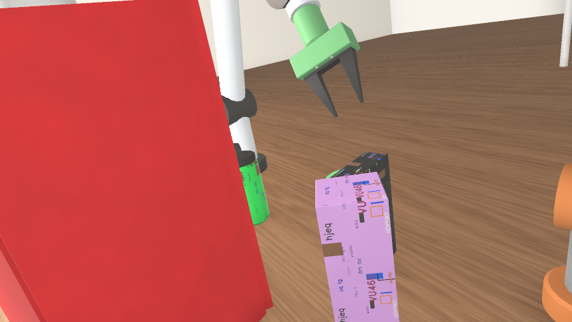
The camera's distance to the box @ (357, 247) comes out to 0.34 metres.
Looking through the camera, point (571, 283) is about 0.38 metres away.
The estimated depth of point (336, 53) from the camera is 0.64 metres.
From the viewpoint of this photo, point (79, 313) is 0.29 metres away.
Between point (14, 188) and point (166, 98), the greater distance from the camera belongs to point (166, 98).
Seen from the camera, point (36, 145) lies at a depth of 0.26 metres.
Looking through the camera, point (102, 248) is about 0.30 metres away.
